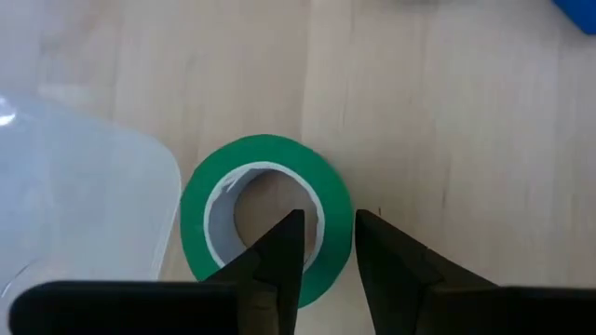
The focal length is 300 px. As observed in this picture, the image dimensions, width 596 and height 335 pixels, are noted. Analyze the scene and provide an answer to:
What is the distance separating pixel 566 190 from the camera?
10.4 cm

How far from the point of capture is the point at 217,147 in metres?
0.13

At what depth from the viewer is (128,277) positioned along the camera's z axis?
0.433 feet

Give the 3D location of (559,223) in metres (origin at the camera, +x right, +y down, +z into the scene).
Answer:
(0.090, 0.019, 0.104)

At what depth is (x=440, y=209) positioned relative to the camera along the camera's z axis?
4.38 inches

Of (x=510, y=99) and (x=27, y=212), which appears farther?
(x=27, y=212)

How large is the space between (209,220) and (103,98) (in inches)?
3.32

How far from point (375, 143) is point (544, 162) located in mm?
59

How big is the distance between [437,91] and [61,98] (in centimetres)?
16.7

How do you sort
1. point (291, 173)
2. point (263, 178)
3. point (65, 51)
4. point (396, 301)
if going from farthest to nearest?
point (65, 51) → point (263, 178) → point (291, 173) → point (396, 301)

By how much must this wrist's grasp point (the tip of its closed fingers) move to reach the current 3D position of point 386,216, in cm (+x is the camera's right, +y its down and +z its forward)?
(2.3, -0.2, 0.5)

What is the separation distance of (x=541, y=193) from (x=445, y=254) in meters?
0.04

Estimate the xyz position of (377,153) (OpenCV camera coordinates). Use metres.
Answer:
(0.030, -0.007, 0.116)

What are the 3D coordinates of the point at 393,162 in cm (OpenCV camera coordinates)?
(3.5, -0.3, 11.5)

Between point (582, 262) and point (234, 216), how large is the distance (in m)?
0.13

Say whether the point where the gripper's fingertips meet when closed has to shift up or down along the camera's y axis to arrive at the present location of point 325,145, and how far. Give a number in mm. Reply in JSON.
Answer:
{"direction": "up", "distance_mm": 29}

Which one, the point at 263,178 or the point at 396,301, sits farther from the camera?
the point at 263,178

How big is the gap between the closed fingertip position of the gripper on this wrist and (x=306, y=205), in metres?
0.01

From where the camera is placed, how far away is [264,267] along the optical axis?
0.06 meters

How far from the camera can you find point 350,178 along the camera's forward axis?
0.12m

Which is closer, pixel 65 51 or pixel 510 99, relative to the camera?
pixel 510 99

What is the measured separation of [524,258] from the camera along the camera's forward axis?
10.6 cm

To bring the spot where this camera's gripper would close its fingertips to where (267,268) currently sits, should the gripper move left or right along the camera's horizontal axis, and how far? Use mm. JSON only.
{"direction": "left", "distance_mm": 17}

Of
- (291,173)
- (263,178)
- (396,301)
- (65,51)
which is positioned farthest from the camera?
(65,51)

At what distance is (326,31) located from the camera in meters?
0.12

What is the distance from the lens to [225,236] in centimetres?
11.3

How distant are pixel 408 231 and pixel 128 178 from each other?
4.75 inches
